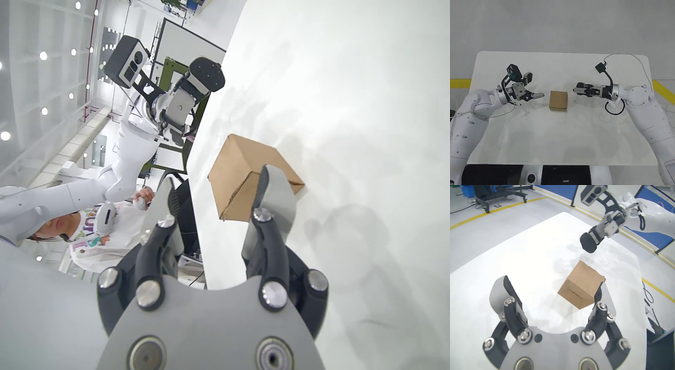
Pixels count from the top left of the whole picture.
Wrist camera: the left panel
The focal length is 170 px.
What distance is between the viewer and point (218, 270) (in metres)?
0.350

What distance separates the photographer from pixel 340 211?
0.155 m

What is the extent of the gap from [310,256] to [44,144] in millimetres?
6873

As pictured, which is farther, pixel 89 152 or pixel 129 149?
pixel 89 152

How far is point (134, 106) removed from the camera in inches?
14.84

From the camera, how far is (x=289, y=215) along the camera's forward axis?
89 mm

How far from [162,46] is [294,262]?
1.720 metres

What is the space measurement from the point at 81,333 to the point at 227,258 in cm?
33.8

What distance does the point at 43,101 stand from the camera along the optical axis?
4.199m

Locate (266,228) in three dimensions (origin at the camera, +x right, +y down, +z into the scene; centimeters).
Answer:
(2.1, 2.4, 7.8)

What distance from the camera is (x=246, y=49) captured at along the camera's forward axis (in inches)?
15.81

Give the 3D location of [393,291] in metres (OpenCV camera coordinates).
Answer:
(0.126, 0.085, 0.107)

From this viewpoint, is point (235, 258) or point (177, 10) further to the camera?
point (177, 10)

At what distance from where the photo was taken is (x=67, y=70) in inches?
185.77

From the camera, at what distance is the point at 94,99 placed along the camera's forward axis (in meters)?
5.792

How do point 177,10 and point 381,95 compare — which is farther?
point 177,10

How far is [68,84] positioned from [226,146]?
23.991ft
